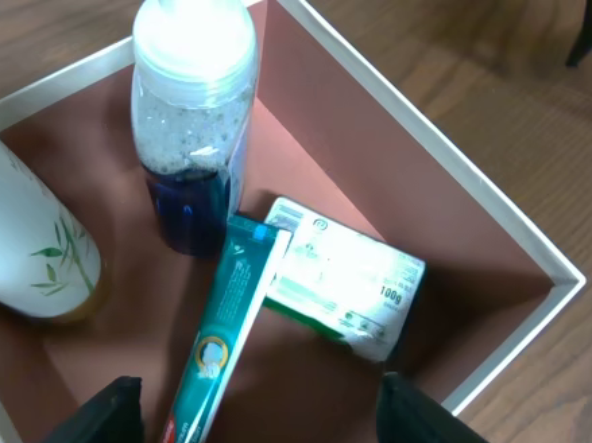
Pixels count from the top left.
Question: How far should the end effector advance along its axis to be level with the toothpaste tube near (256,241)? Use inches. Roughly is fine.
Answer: about 5 inches

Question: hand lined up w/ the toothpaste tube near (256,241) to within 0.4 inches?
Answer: no

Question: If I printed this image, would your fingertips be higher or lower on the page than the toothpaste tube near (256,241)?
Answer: lower

